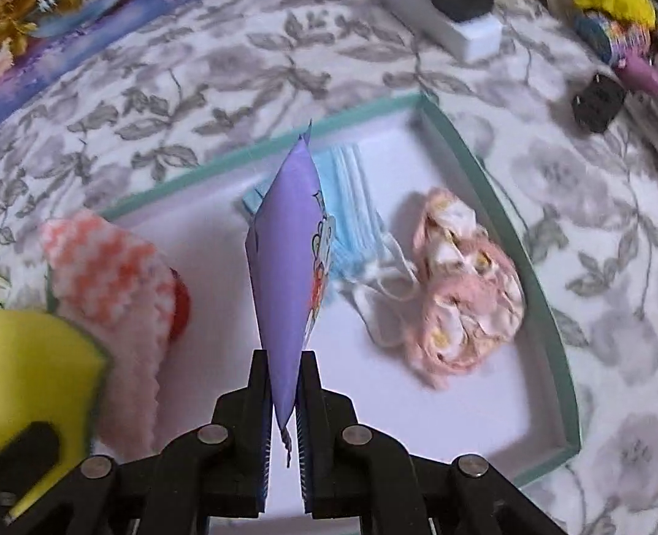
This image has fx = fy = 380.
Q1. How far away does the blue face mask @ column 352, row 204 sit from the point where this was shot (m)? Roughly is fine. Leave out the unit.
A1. 0.21

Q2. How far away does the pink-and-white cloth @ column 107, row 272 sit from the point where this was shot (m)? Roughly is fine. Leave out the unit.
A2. 0.18

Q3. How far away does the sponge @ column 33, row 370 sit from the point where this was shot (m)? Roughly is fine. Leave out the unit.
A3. 0.11

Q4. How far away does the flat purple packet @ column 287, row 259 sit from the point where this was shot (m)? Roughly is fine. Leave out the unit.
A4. 0.11

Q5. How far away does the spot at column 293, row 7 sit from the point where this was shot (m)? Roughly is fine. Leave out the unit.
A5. 0.32

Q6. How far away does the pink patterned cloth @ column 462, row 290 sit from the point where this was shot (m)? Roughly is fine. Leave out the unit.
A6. 0.17

